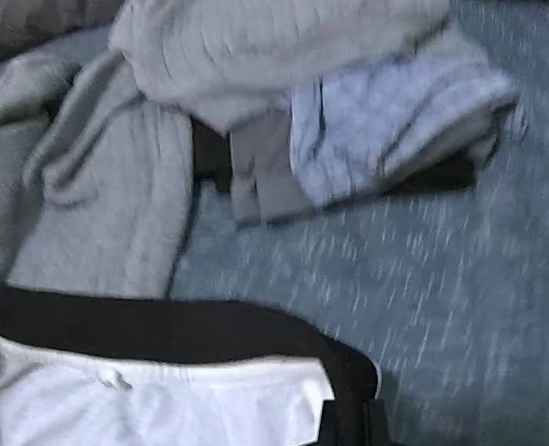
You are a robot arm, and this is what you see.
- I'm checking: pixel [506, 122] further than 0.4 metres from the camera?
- No.
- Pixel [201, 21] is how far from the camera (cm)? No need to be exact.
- About 32 centimetres.
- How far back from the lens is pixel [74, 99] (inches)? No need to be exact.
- About 12 inches.
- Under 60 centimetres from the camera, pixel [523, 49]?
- Yes.
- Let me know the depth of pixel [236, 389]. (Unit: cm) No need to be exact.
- About 16 centimetres.
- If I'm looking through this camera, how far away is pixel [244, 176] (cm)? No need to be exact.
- About 24 centimetres.
